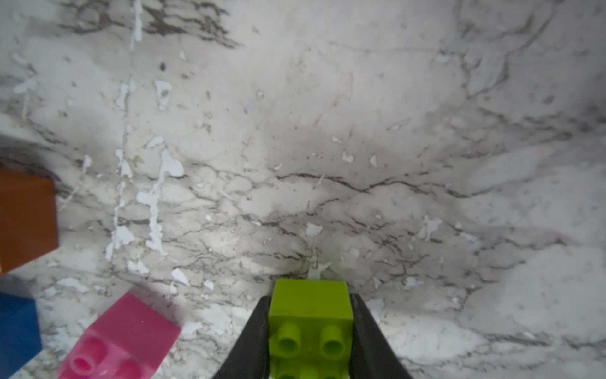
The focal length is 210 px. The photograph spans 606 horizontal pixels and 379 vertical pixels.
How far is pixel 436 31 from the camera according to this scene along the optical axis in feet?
0.233

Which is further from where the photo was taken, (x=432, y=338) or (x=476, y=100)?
(x=432, y=338)

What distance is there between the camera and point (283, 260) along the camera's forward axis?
0.309ft

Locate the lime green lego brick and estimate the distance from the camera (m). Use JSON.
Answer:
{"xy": [309, 314], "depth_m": 0.074}

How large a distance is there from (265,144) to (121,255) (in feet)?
0.270

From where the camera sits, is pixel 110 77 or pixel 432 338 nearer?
pixel 110 77

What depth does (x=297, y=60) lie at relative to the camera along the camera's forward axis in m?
0.074

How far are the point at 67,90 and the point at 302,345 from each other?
123 millimetres

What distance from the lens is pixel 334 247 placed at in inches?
3.62

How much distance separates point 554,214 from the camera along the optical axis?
0.085 metres

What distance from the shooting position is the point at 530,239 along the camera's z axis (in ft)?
0.290

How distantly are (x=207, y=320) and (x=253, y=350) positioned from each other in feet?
0.167

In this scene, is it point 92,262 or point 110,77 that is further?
point 92,262

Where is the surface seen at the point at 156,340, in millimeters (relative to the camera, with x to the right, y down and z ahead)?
(-67, 64, 95)

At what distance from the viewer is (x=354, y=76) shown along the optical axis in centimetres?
7.5

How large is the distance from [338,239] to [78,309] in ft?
0.433

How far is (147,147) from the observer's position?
8.3 centimetres

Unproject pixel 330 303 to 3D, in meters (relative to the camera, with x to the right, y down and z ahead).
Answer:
(0.010, 0.040, 0.079)
